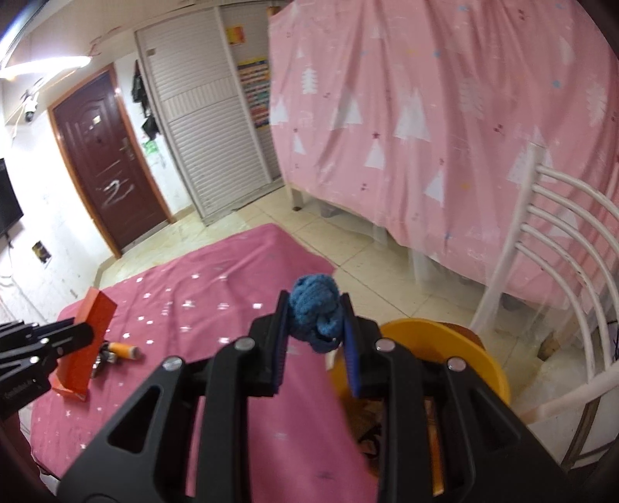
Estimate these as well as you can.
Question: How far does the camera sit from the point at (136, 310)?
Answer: 0.26 meters

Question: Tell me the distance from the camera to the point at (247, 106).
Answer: 1.80 meters

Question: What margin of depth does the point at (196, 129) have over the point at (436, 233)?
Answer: 0.81 meters

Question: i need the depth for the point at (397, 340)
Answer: 0.32 meters

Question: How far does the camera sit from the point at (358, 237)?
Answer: 1.49 meters

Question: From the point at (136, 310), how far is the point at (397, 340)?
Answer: 0.38 meters

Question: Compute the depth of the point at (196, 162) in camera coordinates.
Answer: 1.79 meters

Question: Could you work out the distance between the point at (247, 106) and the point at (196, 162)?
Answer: 0.66 meters

